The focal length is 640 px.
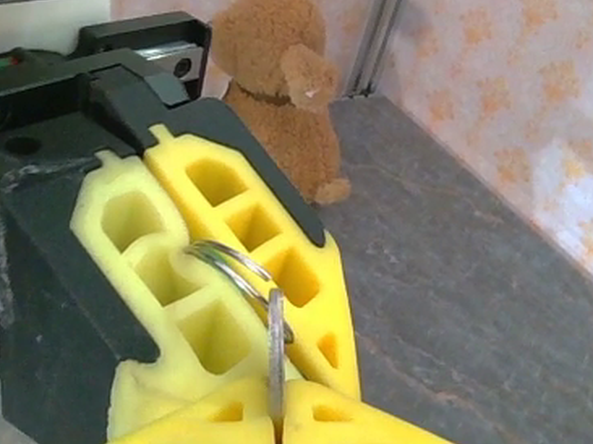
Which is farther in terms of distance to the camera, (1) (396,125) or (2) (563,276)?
(1) (396,125)

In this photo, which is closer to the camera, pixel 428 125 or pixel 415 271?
pixel 415 271

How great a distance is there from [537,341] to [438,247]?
0.464ft

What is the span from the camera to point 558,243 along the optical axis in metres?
0.776

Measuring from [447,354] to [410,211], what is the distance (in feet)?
0.675

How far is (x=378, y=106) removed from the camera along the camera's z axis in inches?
36.71

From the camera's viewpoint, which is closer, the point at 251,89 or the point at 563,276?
the point at 251,89

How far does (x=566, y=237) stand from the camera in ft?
2.529

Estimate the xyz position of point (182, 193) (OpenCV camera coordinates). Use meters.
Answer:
(-0.021, -0.005, 0.115)

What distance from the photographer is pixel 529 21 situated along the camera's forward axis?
758 mm

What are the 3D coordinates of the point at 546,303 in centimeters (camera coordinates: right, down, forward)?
(26.6, 8.6, 68.6)

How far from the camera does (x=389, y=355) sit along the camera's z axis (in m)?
0.580

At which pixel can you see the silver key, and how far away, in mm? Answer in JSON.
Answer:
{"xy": [276, 360], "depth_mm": 87}

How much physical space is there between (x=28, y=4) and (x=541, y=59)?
73.1 cm

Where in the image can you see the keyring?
[234,266]

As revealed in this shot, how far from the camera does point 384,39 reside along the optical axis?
950 mm

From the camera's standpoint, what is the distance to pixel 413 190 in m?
0.787

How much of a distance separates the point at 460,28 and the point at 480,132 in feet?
0.471

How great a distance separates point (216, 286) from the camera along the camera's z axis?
108 millimetres
